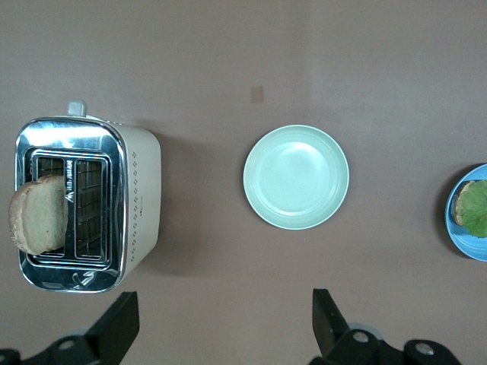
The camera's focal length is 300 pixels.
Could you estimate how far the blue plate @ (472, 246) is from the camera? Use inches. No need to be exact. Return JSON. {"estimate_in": 23}
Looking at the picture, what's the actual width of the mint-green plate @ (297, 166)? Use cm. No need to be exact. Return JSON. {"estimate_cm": 20}
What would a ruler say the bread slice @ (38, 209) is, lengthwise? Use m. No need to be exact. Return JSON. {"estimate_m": 0.10}
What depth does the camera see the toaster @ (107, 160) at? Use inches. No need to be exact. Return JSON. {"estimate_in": 15}
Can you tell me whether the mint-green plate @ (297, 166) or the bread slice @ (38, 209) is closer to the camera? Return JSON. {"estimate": "bread slice"}
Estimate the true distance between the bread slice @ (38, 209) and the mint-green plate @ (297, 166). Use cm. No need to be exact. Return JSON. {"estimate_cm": 42}
